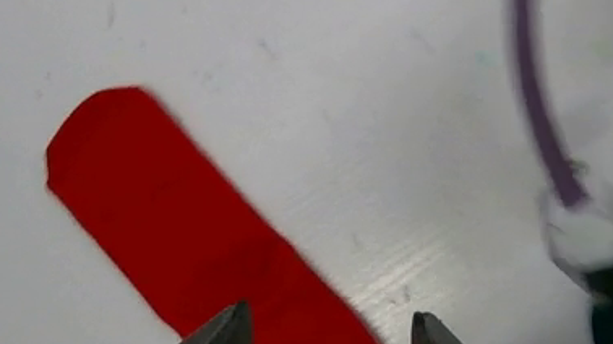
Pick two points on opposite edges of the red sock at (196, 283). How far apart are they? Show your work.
Actual size ≈ 8.0 cm
Edge pixels: (156, 314), (272, 228)
Size in the image = √((272 − 156)² + (314 − 228)²) = 144 px
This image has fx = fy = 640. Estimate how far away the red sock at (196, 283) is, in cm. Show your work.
Depth = focal length × actual size ÷ size in the image = 640 × 8.0 ÷ 144 = 35.6 cm
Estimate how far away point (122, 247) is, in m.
0.351
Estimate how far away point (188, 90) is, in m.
0.359
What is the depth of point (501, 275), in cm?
31.4
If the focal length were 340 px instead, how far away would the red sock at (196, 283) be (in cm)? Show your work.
Depth = focal length × actual size ÷ size in the image = 340 × 8.0 ÷ 144 = 18.9 cm
